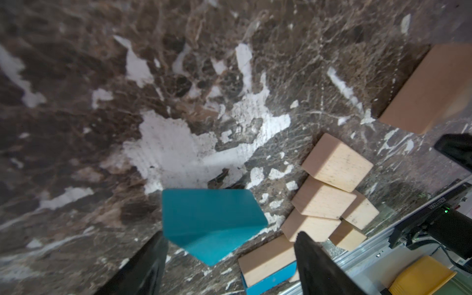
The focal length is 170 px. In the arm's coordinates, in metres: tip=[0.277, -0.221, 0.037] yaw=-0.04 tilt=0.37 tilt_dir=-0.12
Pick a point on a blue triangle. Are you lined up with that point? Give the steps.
Blue triangle: at (212, 217)
Spot straight below the gripper: (230, 241)
Error right in the picture ~ -0.010 m
Error up in the picture ~ 0.020 m
Picture right, in the arm's axes = (cos(yaw), sin(yaw)) = (cos(-0.04), sin(-0.04)) = (0.999, -0.040)
Picture up, in the arm's axes = (-sin(yaw), cos(yaw)) = (0.040, 0.999)
Move = error right * picture right + error up * picture up = -0.010 * (0.999, -0.040) + 0.020 * (0.040, 0.999) = (-0.009, 0.020) m
Target = tip + move = (0.277, -0.221) + (-0.009, 0.020) = (0.268, -0.201) m
Distance to move = sqrt((-0.009)**2 + 0.020**2) = 0.022 m
Lined up (within 0.02 m)? 0.022 >= 0.02, so no
